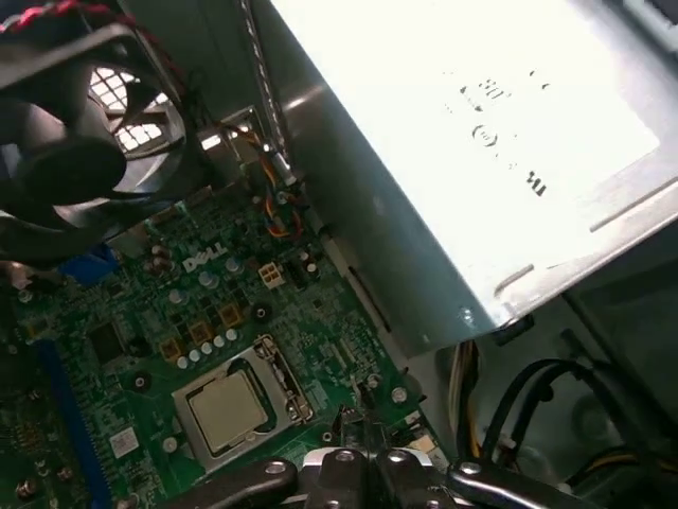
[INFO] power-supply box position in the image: (456, 159)
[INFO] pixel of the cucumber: cucumber not visible
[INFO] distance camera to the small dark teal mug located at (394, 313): small dark teal mug not found
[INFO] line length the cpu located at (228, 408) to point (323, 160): 14 centimetres
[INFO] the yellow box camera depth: not in view
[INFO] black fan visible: YES
